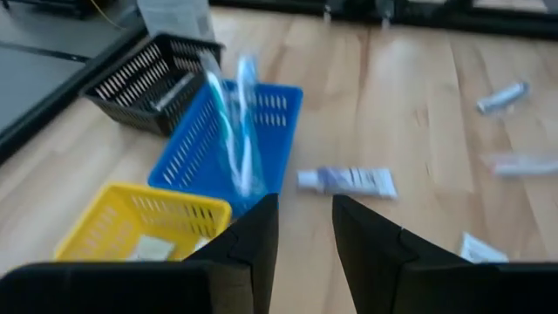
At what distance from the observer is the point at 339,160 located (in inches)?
12.68

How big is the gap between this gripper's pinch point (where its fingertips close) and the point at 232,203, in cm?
13.6

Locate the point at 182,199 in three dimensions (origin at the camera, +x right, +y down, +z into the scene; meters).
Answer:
(-0.079, 0.032, 0.226)

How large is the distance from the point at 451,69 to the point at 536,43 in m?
0.186

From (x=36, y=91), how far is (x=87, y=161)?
2.140 metres

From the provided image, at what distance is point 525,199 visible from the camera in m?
0.286

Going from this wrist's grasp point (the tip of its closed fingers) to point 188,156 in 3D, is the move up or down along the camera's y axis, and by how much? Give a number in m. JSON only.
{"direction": "up", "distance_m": 0.022}

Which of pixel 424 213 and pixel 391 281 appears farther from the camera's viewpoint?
pixel 424 213

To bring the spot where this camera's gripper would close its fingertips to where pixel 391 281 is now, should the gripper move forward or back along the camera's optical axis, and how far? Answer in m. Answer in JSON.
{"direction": "back", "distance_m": 0.048}

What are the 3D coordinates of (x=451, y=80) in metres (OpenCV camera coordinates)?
(0.250, -0.116, 0.412)

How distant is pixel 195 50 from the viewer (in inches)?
15.67

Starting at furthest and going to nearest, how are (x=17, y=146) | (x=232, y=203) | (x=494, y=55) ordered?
(x=494, y=55) > (x=17, y=146) > (x=232, y=203)

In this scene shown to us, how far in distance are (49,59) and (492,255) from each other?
9.230 feet

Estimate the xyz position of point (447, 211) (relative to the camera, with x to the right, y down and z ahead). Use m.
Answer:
(0.165, 0.052, 0.279)

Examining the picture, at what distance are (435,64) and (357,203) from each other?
0.438 m

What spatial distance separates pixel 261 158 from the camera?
320 millimetres

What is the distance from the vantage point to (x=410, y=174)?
12.08 inches

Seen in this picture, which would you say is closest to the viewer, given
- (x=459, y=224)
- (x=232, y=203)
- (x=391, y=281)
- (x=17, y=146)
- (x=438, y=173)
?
(x=391, y=281)

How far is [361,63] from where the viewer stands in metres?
0.444

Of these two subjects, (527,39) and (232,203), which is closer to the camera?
(232,203)

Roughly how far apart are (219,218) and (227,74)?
10.60 inches

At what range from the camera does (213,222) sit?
0.782 feet

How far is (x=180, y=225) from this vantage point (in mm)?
250

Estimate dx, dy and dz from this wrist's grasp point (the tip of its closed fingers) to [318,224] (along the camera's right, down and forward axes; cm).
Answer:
(2.6, 4.4, 16.2)

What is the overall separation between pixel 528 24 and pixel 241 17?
0.511 metres

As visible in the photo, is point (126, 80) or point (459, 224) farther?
point (126, 80)

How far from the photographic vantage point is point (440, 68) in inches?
17.01
